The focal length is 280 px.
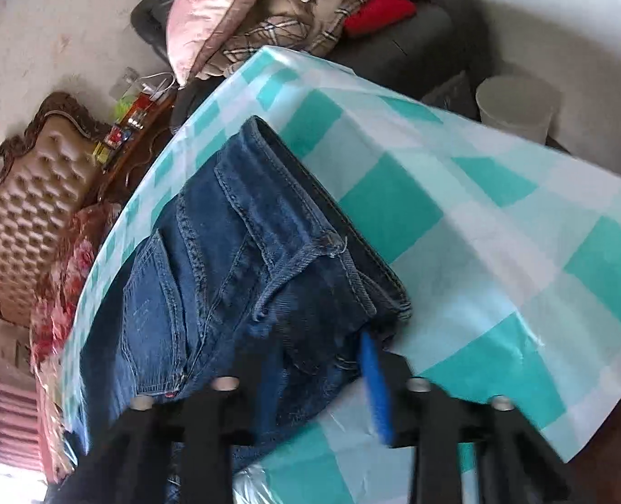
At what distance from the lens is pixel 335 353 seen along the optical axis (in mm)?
117

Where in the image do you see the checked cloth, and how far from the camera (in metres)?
(501, 234), 0.116 metres

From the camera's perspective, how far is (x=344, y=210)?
16.9 cm

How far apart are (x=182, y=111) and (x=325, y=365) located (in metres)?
0.693

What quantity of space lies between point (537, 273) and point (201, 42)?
0.669m

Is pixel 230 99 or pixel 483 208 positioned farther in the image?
pixel 230 99

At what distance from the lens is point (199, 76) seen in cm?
54.0

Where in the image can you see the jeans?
(228, 256)

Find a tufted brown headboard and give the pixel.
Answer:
(24, 206)

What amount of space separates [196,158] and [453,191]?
1.057 ft

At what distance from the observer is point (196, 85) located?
58.1 centimetres

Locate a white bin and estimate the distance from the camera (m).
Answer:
[517, 101], 0.531 m

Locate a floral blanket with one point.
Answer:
(60, 288)

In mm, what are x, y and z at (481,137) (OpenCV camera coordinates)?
(155, -108, 210)

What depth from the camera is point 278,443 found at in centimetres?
13.9

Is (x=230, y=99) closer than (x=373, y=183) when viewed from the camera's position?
No

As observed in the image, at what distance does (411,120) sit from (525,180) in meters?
0.103

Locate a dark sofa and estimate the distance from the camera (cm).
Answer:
(429, 38), 47.7 cm

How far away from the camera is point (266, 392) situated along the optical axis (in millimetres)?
81

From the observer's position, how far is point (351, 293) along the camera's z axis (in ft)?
0.363

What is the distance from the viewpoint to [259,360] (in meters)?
0.090

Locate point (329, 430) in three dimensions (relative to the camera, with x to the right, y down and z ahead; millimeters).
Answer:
(10, 95, 129)

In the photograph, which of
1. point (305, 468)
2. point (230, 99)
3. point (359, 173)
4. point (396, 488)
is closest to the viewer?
point (396, 488)
